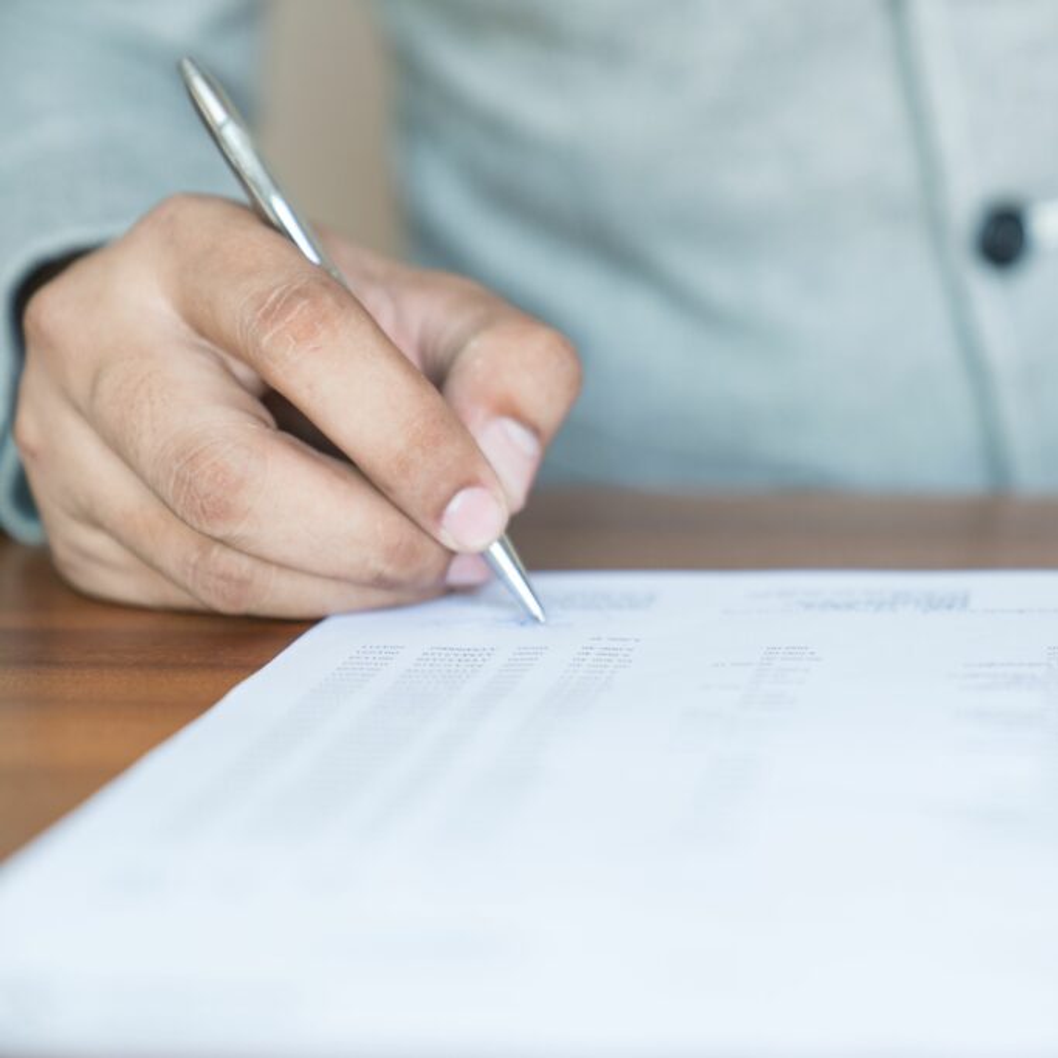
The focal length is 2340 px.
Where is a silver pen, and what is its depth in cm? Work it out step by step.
Position in the image: (304, 239)
Edge pixels: (185, 62), (541, 618)
Apparent size = √((541 - 185)² + (618 - 62)²) = 660 px
True size ≈ 12.5 cm
Depth = focal length · true size / apparent size = 2340 · 12.5 / 660 = 44.3 cm
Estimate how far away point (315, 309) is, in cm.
41.8
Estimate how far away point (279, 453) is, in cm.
42.3
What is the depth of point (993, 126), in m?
0.559
